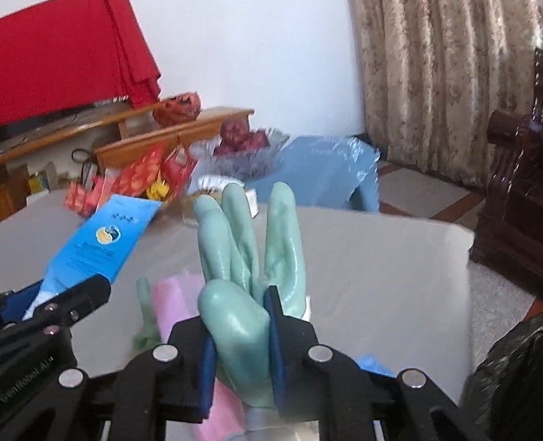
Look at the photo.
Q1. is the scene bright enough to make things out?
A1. Yes, it's lit well enough to see the table and the things on it clearly.

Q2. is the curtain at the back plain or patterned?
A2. It's patterned, with a mottled design in brownish and greyish tones.

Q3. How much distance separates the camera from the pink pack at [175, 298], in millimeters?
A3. The depth is 282 millimeters.

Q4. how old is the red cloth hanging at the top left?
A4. can't tell from a photo

